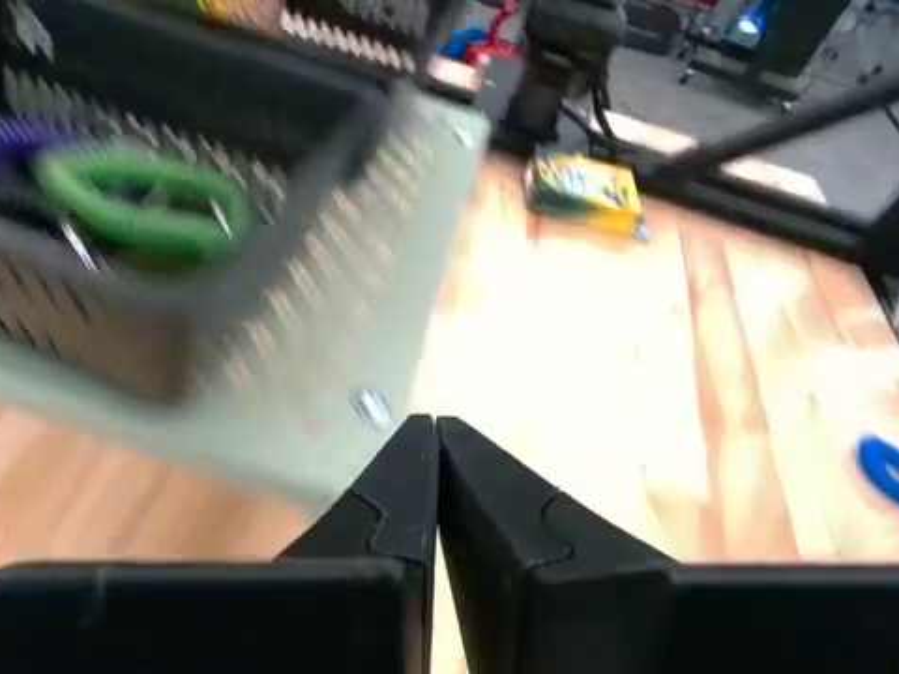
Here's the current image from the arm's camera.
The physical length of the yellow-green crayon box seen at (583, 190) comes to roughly 11 cm.
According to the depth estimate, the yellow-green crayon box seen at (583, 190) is 54 cm from the camera.
